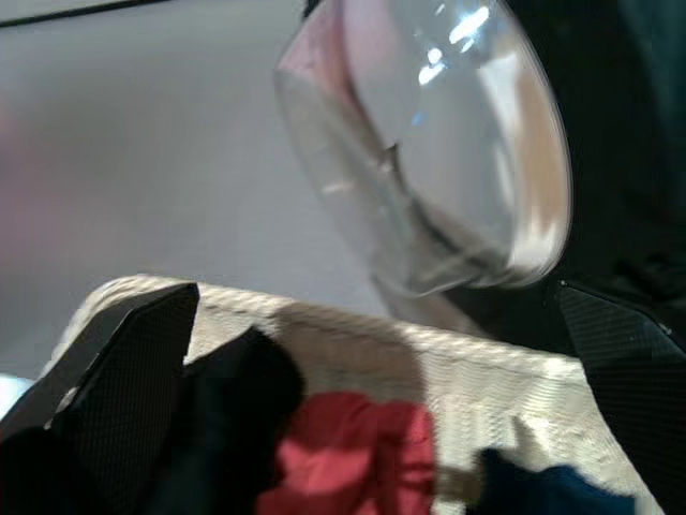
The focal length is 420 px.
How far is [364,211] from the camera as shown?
0.359 metres

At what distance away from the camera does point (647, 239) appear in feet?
0.679

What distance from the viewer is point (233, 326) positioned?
31.8 centimetres

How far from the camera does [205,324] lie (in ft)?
1.058

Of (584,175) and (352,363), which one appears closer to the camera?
(584,175)

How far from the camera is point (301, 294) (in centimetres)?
77.6

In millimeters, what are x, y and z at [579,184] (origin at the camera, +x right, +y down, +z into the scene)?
(129, -39, 226)

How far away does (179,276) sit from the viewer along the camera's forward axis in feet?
2.806

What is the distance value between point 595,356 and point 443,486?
0.771 ft

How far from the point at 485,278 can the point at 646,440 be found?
0.223 meters

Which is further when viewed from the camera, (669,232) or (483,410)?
(483,410)

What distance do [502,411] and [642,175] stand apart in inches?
7.10

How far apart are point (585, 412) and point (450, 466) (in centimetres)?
9.7

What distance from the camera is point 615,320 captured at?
0.271ft

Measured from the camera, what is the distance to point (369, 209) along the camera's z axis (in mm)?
354

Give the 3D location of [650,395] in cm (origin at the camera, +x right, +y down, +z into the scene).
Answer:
(5.5, 2.5, 7.5)

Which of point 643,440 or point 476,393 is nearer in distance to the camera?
point 643,440
